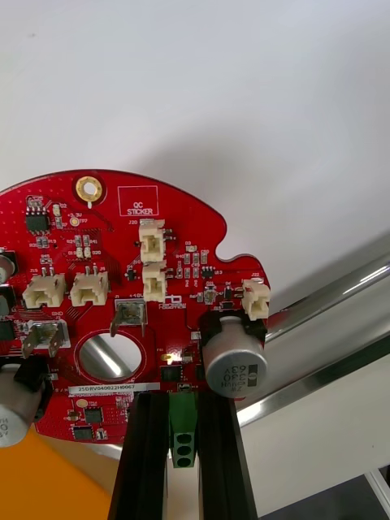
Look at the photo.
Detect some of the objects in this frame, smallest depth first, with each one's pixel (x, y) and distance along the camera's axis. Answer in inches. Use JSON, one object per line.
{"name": "shiny metal tube", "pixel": [309, 338], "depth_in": 5.7}
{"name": "orange panel", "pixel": [37, 483], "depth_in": 6.7}

